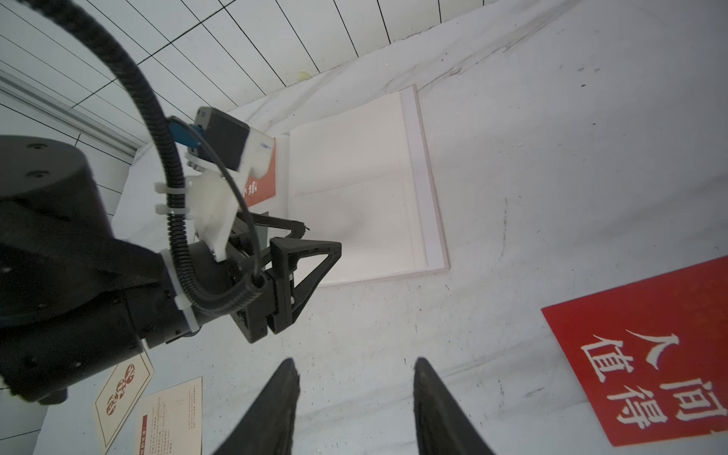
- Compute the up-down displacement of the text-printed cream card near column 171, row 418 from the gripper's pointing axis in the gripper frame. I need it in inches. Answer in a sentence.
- You need 11.8 in down.
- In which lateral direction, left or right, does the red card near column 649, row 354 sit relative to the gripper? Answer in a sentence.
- The answer is right.
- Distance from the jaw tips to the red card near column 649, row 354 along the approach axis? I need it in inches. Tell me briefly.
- Roughly 2.7 in ahead of the tips.
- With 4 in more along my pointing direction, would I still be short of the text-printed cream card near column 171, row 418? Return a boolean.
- true
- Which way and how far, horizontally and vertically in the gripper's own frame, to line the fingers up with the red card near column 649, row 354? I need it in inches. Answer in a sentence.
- Move 8.6 in right and 2.9 in down.
